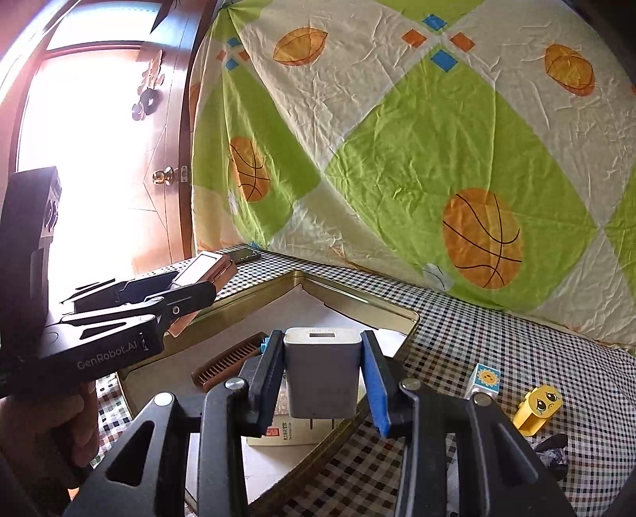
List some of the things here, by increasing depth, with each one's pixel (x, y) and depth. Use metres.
- small white box: [483, 378]; 0.190 m
- brown comb: [227, 364]; 0.216 m
- metal tray: [367, 309]; 0.317 m

